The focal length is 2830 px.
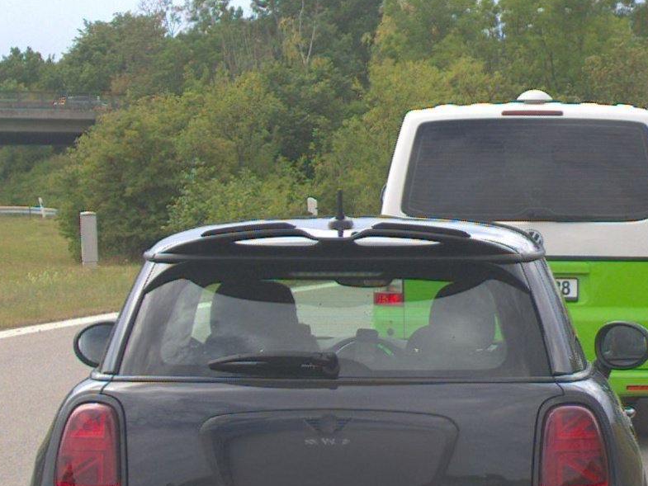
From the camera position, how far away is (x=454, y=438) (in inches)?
287

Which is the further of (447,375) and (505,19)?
(505,19)

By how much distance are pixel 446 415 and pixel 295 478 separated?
0.42 metres

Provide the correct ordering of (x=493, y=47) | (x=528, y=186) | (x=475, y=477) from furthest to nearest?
(x=493, y=47)
(x=528, y=186)
(x=475, y=477)

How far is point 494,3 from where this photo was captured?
78791 mm

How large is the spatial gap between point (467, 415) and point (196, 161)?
59664 millimetres

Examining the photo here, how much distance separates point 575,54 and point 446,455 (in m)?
72.0

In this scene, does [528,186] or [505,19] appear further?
[505,19]

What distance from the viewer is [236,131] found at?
74.7 m

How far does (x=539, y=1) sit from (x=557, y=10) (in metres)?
0.64

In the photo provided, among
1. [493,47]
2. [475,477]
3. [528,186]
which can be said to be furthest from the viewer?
[493,47]

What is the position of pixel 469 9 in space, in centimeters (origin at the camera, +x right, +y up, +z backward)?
(408, 649, -7912)

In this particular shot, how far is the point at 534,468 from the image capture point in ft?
23.7

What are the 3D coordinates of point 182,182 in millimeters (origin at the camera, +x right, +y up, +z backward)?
(-3356, 1415, -67124)

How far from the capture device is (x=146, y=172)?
222 ft

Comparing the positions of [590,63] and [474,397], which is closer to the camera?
[474,397]

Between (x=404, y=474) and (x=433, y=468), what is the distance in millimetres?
104

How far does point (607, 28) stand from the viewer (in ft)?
261

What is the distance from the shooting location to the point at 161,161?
67.4 m

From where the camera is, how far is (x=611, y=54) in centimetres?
7807

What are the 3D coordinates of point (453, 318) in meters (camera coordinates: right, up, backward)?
(0.34, -0.19, -7.33)

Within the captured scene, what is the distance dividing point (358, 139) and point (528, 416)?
60.6 meters

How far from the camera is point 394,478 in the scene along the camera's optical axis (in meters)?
7.28
